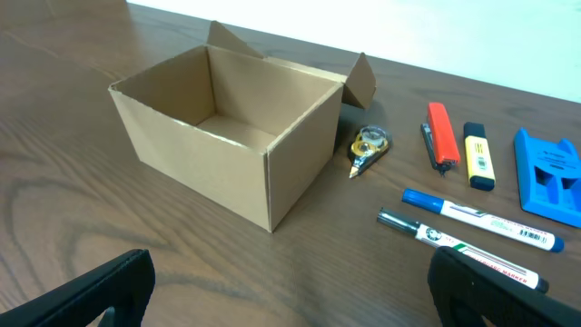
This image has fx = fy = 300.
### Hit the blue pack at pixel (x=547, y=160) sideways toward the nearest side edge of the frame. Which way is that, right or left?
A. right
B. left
A

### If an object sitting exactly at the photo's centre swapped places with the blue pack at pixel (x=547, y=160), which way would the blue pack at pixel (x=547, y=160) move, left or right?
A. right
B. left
B

